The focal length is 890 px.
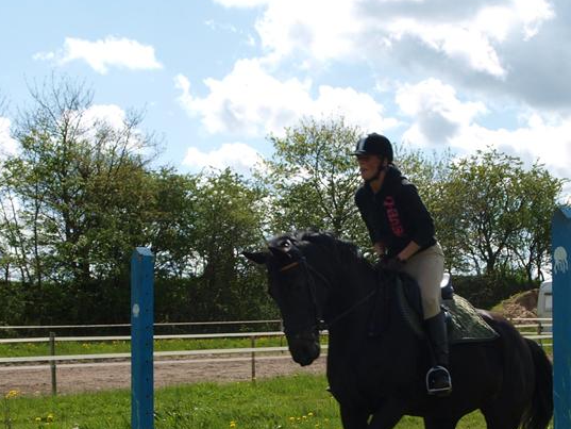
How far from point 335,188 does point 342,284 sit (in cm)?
4103

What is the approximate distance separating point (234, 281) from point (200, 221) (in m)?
3.18

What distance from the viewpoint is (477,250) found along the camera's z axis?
57158 mm

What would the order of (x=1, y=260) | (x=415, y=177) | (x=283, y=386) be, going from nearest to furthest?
(x=283, y=386)
(x=1, y=260)
(x=415, y=177)

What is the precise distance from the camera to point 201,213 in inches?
1666

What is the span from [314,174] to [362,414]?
137ft

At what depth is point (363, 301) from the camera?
6.43m

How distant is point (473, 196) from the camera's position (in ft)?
185

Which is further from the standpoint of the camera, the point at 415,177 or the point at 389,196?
the point at 415,177

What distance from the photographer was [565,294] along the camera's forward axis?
165 inches

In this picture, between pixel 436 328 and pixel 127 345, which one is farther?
pixel 127 345

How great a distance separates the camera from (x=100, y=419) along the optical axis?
12.2m

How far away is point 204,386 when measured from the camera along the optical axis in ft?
53.0

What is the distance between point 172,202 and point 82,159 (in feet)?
14.3

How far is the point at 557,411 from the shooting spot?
13.9ft

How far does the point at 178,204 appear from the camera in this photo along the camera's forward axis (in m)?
42.1

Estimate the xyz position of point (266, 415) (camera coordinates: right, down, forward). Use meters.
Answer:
(-0.28, 2.95, 12.96)

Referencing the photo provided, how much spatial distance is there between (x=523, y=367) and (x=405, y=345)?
60.2 inches

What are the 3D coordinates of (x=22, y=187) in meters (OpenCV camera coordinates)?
(-11.25, -1.07, 39.91)

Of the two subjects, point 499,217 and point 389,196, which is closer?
point 389,196

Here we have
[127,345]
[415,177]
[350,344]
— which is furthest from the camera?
[415,177]

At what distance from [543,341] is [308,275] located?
19.5 m

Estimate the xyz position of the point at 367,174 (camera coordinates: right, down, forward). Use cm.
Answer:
(61, -30, 668)
